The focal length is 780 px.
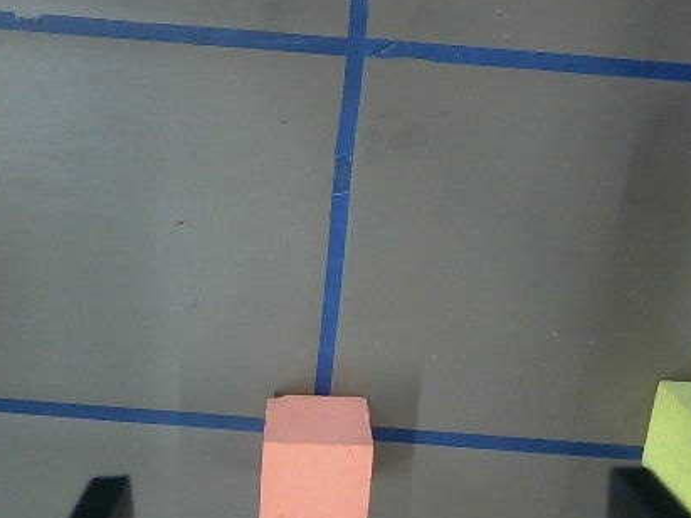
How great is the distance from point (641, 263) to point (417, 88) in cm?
17.2

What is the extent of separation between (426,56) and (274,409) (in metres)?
0.226

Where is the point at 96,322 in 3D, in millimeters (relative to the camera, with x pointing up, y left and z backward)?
(-39, 153, -478)

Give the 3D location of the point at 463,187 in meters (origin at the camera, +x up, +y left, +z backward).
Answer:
(0.042, -0.069, -0.459)

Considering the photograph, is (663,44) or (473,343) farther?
(473,343)

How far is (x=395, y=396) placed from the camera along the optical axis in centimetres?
50.0

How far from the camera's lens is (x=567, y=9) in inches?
16.91

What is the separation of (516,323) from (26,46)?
0.331 meters

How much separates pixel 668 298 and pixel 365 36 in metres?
0.242

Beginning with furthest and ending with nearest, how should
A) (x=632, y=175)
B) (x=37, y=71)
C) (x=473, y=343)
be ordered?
(x=473, y=343)
(x=632, y=175)
(x=37, y=71)

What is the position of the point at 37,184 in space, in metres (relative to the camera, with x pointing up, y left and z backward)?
(0.044, 0.180, -0.449)

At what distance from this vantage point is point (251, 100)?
43.8 cm

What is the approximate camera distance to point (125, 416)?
0.498m

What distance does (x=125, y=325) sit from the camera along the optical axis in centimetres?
47.9

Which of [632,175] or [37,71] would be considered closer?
[37,71]

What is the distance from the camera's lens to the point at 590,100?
44.6 centimetres

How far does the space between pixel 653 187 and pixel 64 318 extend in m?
0.360

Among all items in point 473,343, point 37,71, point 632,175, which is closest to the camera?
point 37,71

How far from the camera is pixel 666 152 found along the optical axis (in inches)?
17.99

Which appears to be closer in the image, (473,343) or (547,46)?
(547,46)

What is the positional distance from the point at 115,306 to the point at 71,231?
53 mm

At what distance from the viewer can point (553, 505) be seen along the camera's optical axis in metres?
0.528

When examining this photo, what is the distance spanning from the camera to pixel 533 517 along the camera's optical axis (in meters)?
0.530
